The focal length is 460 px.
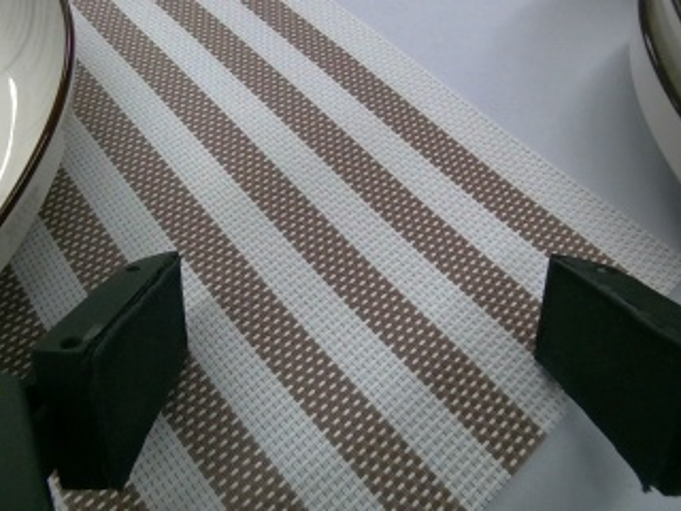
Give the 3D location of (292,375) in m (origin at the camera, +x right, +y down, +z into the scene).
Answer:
(-0.010, 0.026, 0.098)

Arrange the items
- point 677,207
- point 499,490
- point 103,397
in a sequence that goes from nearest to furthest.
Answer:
1. point 103,397
2. point 499,490
3. point 677,207

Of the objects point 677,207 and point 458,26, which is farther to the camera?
point 458,26

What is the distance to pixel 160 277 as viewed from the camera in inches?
3.11

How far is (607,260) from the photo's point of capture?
11.5 cm

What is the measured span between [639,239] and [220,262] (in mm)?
104

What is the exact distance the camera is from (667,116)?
10.1 cm

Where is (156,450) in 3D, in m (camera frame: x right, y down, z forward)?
(-0.037, 0.039, 0.090)

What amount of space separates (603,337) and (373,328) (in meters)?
0.046

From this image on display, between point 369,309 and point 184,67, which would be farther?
point 184,67

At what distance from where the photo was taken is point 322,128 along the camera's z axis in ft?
0.432

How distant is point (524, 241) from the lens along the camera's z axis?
0.382 ft

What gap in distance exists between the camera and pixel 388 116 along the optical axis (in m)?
0.135

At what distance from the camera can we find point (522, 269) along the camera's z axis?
113 mm

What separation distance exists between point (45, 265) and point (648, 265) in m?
0.146

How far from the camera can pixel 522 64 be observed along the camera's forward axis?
0.488ft
